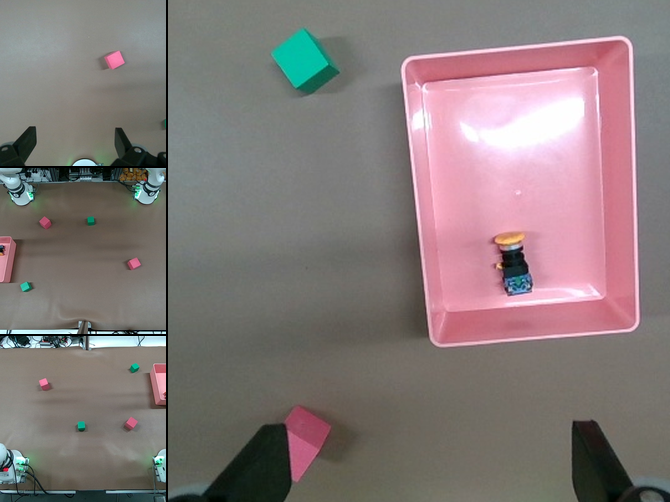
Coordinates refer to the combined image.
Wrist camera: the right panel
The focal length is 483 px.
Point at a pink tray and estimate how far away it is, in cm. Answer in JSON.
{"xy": [619, 178], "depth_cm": 56.0}
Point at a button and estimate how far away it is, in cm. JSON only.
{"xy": [515, 262], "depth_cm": 60.9}
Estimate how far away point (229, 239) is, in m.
0.640
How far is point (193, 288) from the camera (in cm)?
65.5
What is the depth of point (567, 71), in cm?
58.8
